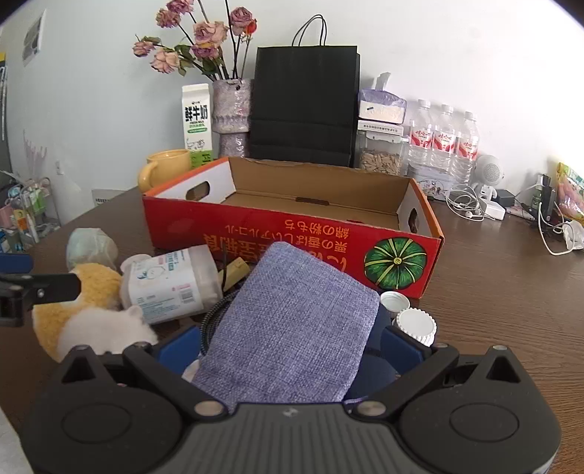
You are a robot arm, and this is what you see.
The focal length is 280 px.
Which would the camera see as farther away: pixel <127, 219> or pixel <246, 80>?
pixel <246, 80>
Which would the camera see as farther away: pixel <416, 135> or pixel <227, 273>?
pixel <416, 135>
Estimate depth: pixel <217, 40>.
19.8 inches
Tell me the distance between the camera and pixel <279, 115>.
24.7 inches
How long would a straight line from pixel <477, 126> to pixel <279, 115> be?
20.3 inches
